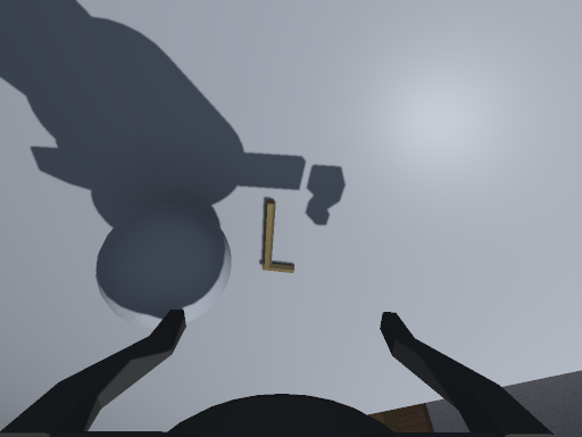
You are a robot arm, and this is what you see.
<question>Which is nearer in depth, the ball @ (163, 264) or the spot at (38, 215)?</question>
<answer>ball @ (163, 264)</answer>
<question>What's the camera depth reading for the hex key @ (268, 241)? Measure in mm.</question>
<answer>170</answer>
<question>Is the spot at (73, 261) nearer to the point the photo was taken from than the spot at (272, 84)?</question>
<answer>No.</answer>
